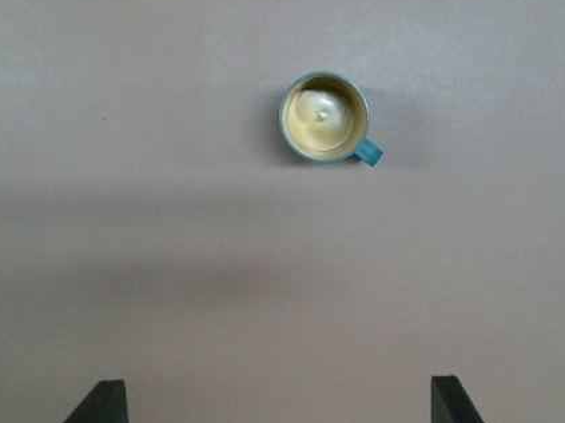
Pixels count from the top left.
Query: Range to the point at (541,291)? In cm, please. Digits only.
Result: 58.0
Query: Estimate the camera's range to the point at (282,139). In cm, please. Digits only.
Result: 56.5
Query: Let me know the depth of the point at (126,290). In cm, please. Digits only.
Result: 60.2
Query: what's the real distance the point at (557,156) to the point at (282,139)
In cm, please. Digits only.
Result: 30.6
